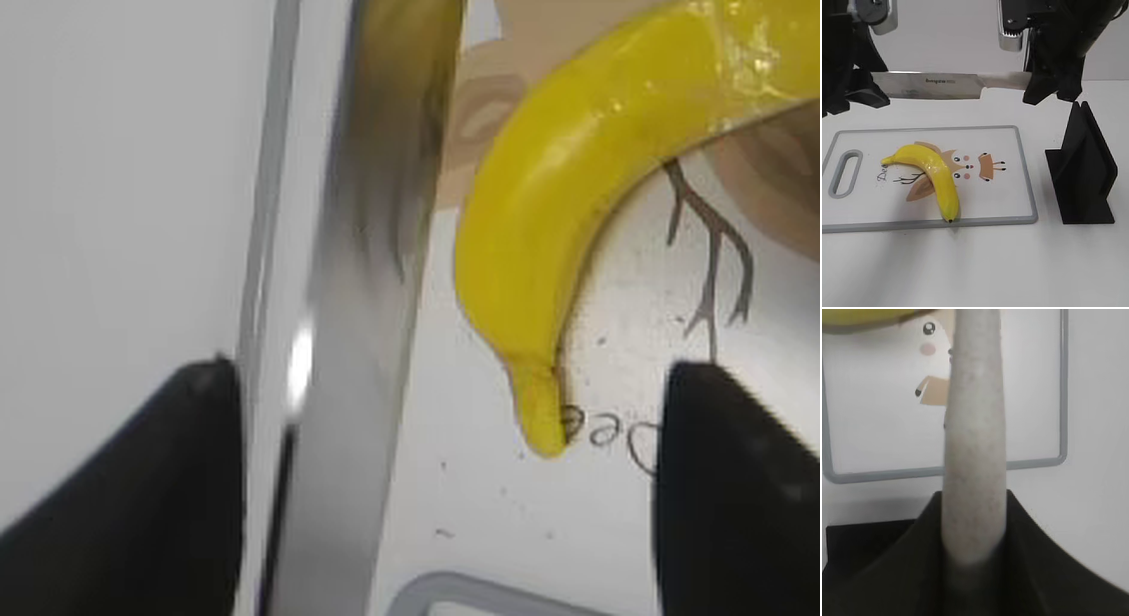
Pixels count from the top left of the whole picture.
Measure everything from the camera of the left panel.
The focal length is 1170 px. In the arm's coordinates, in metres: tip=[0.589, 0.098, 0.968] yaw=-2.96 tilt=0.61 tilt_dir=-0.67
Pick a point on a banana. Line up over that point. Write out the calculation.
Banana: pixel (778, 77)
Going straight down, the gripper lands at: (756, 338)
Error right in the picture ≈ 0.011 m
Error up in the picture ≈ 0.060 m
Picture right, in the arm's axes = (cos(yaw), sin(yaw)) = (cos(-2.96), sin(-2.96)) = (-0.984, -0.181)
Picture up, in the arm's axes = (-sin(yaw), cos(yaw)) = (0.181, -0.984)
Move = error right · picture right + error up · picture up = 0.011 · (-0.984, -0.181) + 0.060 · (0.181, -0.984) = (0.000, -0.061) m
Target = tip + move = (0.589, 0.098) + (0.000, -0.061) = (0.589, 0.037) m
Distance to move = √(0.000² + (-0.061)²) = 0.061 m
Lined up before the move (within 0.02 m)? 0.061 ≥ 0.02, so no
